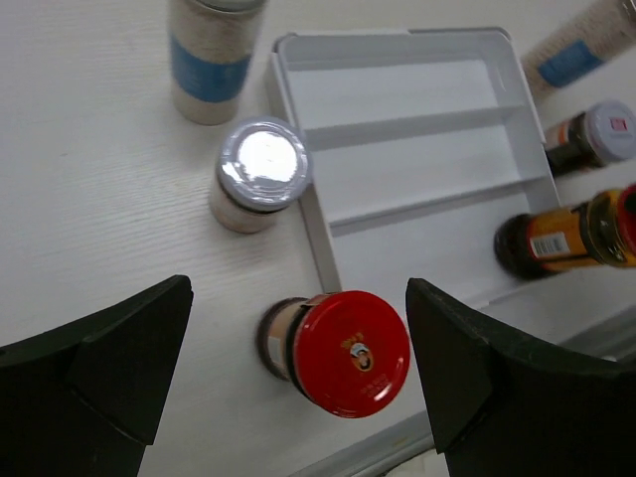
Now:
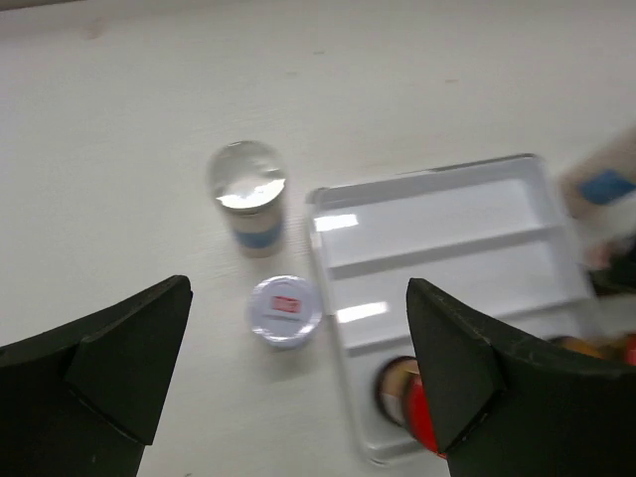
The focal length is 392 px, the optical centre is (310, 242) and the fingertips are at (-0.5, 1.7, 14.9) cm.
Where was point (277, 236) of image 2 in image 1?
[240, 84]
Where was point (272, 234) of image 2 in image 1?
[237, 75]
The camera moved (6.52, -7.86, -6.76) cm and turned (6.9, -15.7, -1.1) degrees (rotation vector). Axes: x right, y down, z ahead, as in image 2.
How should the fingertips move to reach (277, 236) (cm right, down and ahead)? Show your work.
Same point in image 1: (240, 84)
Lens distortion: small
With the camera's turn undone = (240, 84) rotated by (-6.9, 15.7, 1.1) degrees = (351, 138)
Disparity in y = 138 - 236 = -98 px
Pixels from centre = 138 - 242 = -104 px
Depth = (focal length * move down - pixels from centre * move ahead) / disparity = (392 * (-7.86) - (-104) * (-6.76)) / (-98) = (-3081.12 - 703.04) / (-98) = -3784.16 / (-98) = 38.6 cm
Right of the camera = (x - centre x) * depth / focal length = (277 - 310) * 38.6 / 392 = -3.2 cm
Down from the camera = (y - centre y) * depth / focal length = (236 - 242) * 38.6 / 392 = -0.6 cm
Offset = (right, down, depth) - fingertips = (-3.2, -0.6, 38.6) - (-0.5, 1.7, 14.9) = (-2.7, -2.3, 23.7) cm
Is that point where the fingertips would close? no
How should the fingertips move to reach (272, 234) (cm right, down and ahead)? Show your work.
Same point in image 1: (237, 75)
Lens distortion: small
With the camera's turn undone = (237, 75) rotated by (-6.9, 15.7, 1.1) degrees = (349, 130)
Disparity in y = 130 - 234 = -104 px
Pixels from centre = 130 - 242 = -112 px
Depth = (focal length * move down - pixels from centre * move ahead) / disparity = (392 * (-7.86) - (-112) * (-6.76)) / (-104) = (-3081.12 - 757.12) / (-104) = -3838.24 / (-104) = 36.9 cm
Right of the camera = (x - centre x) * depth / focal length = (272 - 310) * 36.9 / 392 = -3.6 cm
Down from the camera = (y - centre y) * depth / focal length = (234 - 242) * 36.9 / 392 = -0.8 cm
Offset = (right, down, depth) - fingertips = (-3.6, -0.8, 36.9) - (-0.5, 1.7, 14.9) = (-3.1, -2.5, 22.0) cm
Is that point where the fingertips would close? no
